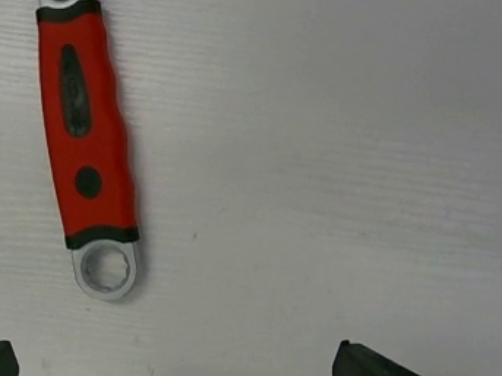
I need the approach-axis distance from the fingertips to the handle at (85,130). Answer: 13.0 centimetres more.
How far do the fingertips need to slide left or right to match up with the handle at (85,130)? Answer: About 3.8 centimetres left, I think.
